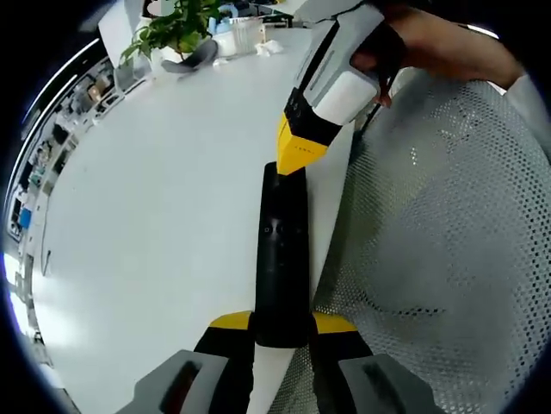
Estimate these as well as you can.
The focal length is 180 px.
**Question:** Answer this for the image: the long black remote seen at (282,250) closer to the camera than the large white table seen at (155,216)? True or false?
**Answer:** True.

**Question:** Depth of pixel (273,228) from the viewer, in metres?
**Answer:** About 0.118 metres.

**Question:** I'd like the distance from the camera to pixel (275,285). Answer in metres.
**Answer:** About 0.108 metres.

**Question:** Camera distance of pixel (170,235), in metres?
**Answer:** About 0.151 metres.

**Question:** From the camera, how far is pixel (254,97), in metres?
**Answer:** About 0.235 metres.

